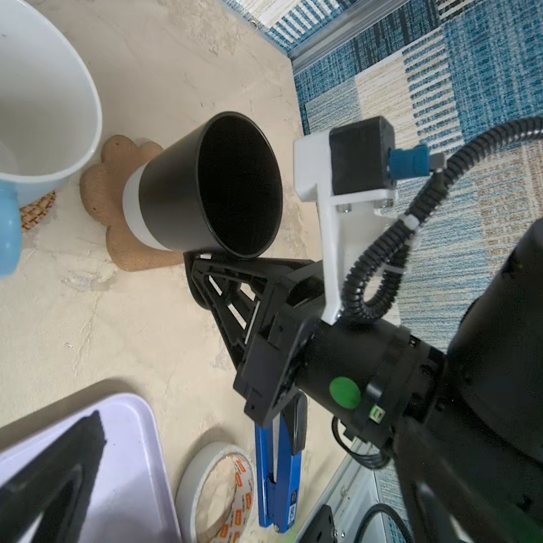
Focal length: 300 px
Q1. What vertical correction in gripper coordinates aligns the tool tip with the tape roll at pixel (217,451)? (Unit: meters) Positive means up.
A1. -0.204

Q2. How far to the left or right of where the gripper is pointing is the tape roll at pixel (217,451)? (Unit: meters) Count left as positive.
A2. 0.027

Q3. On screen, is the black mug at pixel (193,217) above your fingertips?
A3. yes

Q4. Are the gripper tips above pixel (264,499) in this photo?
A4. yes

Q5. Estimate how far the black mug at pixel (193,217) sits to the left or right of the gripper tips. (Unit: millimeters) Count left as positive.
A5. 31

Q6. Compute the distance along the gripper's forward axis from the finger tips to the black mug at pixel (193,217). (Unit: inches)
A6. 4.7

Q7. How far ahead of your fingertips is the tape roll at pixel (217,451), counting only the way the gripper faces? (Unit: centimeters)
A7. 13.0

